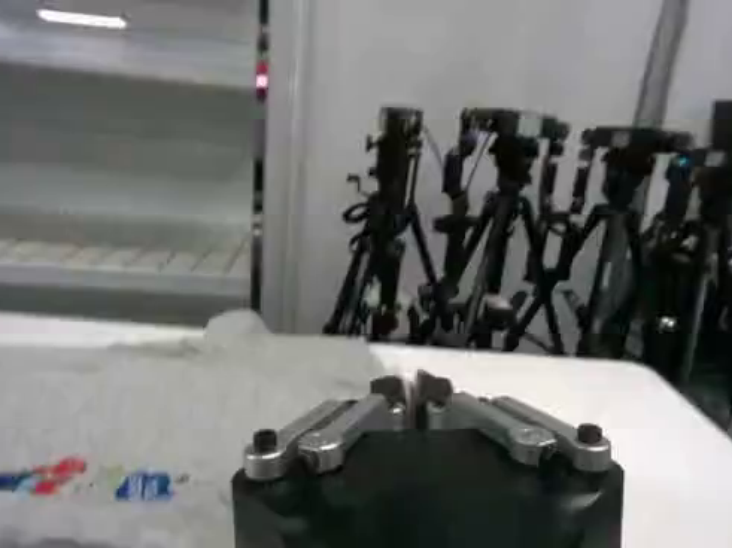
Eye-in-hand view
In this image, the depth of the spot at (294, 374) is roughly 48 centimeters.
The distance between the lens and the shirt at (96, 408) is 41 centimeters.
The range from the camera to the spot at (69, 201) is 125 centimeters.
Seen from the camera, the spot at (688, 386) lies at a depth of 113 centimeters.
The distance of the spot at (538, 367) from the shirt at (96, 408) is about 42 centimeters.
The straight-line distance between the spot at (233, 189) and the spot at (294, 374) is 88 centimeters.
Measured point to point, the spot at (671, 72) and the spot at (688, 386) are 97 centimeters apart.
